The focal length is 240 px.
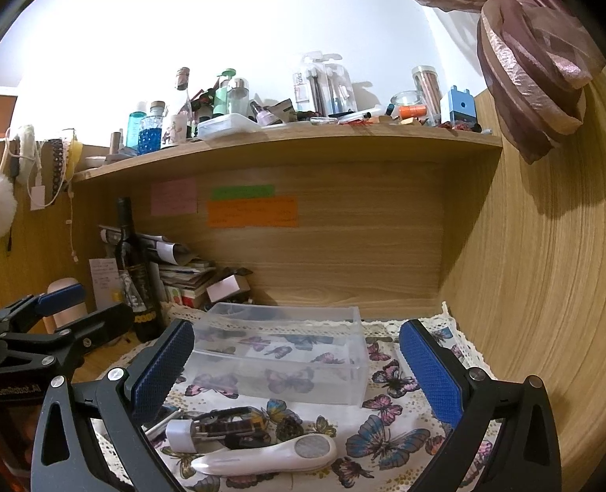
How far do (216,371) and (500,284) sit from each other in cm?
40.3

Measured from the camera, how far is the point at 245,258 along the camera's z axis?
0.532 meters

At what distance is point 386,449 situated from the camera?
184mm

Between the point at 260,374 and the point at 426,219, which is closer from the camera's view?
the point at 260,374

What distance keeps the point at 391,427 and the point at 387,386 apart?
3.13 inches

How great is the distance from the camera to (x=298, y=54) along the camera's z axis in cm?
39.6

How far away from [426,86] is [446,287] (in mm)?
400

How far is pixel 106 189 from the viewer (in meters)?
0.441

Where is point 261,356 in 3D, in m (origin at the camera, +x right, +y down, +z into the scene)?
(-0.069, 0.184, 0.376)

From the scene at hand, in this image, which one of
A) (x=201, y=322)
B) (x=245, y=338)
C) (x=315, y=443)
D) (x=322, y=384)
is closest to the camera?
(x=315, y=443)

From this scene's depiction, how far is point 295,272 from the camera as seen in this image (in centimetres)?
52.3

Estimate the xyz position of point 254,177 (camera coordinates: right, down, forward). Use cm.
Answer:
(-10.1, -14.5, 49.4)

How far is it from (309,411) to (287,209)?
0.376 meters

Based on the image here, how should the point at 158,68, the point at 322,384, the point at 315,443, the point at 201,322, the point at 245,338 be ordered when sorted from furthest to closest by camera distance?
the point at 158,68
the point at 245,338
the point at 201,322
the point at 322,384
the point at 315,443

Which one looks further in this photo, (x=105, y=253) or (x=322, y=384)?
(x=105, y=253)

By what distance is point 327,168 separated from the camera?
472 millimetres

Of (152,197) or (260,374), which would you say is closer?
(260,374)

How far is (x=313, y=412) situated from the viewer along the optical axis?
0.255 m

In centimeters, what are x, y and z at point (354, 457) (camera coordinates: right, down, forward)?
(5.6, 22.1, 18.0)

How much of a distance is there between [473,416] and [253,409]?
0.291 metres

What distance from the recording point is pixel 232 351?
1.266ft

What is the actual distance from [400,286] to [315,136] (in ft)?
1.222

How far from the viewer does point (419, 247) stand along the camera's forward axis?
0.475m
